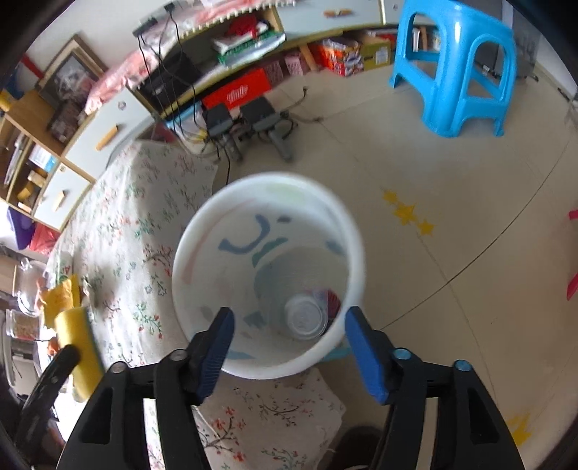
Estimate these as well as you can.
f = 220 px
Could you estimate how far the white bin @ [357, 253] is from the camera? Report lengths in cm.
16.0cm
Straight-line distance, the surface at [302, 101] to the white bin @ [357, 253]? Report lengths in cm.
76.0cm
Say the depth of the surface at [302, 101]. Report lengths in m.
0.675m
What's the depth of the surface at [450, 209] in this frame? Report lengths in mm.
438mm
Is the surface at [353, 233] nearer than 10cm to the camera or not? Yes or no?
no
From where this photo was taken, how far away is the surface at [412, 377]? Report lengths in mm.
60mm
